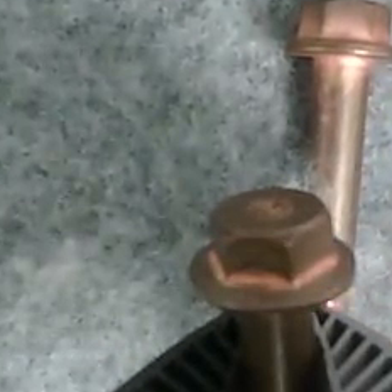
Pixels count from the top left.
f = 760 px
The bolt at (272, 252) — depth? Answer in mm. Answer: 102 mm
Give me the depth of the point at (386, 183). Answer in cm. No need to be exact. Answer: 14 cm
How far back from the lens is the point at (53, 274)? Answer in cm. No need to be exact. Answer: 14 cm
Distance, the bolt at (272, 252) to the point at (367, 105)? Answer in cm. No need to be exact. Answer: 4 cm
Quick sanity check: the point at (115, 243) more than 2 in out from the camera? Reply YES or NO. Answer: YES
